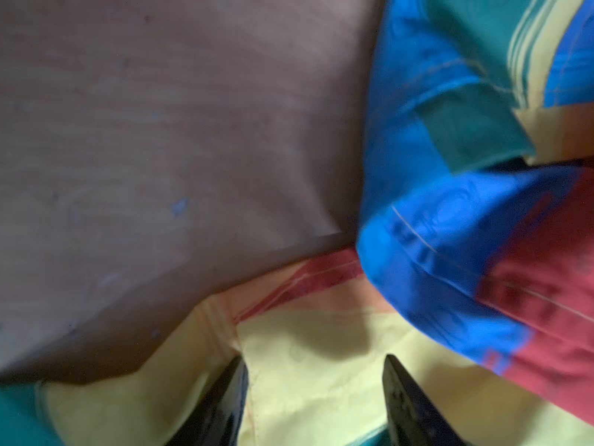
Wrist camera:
I'd like the distance from the camera to the surface at (534, 193). Tell me briefly.
Maybe 9.3 cm.
Give me the range from the camera to the surface at (209, 175). Tell me briefly.
Maybe 8.5 cm.
distance camera the surface at (19, 321)
Tell me briefly.
7.7 cm from the camera.
Guess how far the surface at (241, 157) is from the lens. Tell me briefly.
About 8.6 cm from the camera.
depth of the surface at (431, 106)
Tell me briefly.
Roughly 7.3 cm from the viewpoint.
